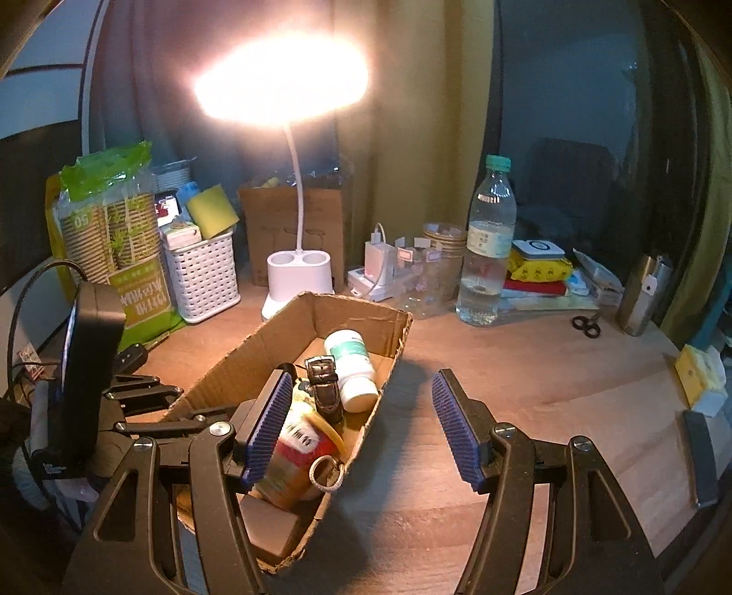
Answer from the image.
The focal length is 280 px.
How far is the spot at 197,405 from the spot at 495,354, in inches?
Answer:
13.3
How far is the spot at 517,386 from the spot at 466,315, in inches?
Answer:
5.4
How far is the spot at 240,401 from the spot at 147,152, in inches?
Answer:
12.8
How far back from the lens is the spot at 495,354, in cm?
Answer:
33.4
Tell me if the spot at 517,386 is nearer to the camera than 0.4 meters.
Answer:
Yes.
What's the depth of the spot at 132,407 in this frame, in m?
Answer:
0.152
